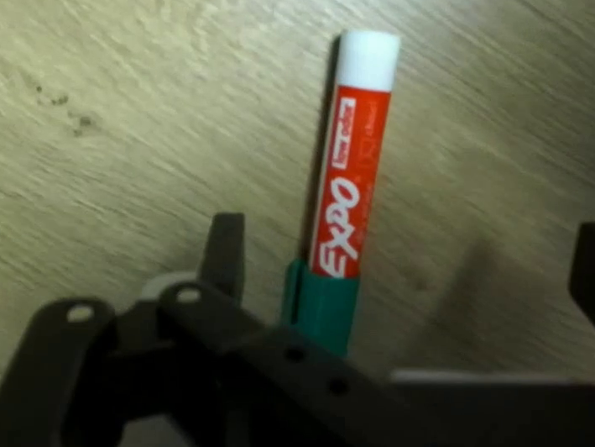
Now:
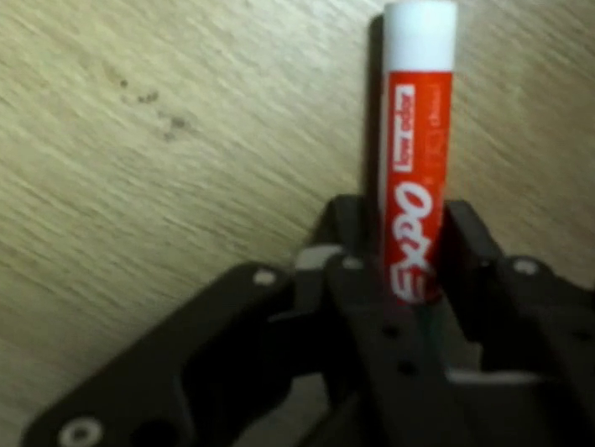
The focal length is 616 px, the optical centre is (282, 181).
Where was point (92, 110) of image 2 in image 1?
[13, 111]
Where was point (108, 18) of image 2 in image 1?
[24, 34]
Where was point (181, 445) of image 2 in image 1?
on the gripper
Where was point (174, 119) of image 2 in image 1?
[81, 118]
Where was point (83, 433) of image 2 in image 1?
on the gripper
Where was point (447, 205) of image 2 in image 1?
moved
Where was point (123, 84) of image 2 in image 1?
[38, 89]
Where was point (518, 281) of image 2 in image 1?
on the gripper
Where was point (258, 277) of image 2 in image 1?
on the gripper
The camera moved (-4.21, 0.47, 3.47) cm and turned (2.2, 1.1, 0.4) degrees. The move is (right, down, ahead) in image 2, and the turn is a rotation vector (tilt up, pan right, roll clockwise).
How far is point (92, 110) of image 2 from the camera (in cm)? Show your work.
Same point in image 1: (13, 111)
Lens distortion: small
Without the rotation = (13, 111) rotated by (-2.2, -1.1, -0.4) degrees = (-1, 136)
Parallax in x = -1 - 92 = -93 px
Pixels from centre = -1 - 282 = -283 px
Depth = (focal length * move right - pixels from centre * move ahead) / parallax = (616 * (-4.21) - (-283) * 3.47) / (-93) = (-2593.36 - (-982.01)) / (-93) = -1611.35 / (-93) = 17.3 cm
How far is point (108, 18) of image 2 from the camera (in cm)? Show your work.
Same point in image 1: (24, 34)
Lens distortion: small
Without the rotation = (24, 34) rotated by (-2.2, -1.1, -0.4) degrees = (11, 60)
Parallax in x = 11 - 108 = -97 px
Pixels from centre = 11 - 282 = -271 px
Depth = (focal length * move right - pixels from centre * move ahead) / parallax = (616 * (-4.21) - (-271) * 3.47) / (-97) = (-2593.36 - (-940.37)) / (-97) = -1652.99 / (-97) = 17.0 cm
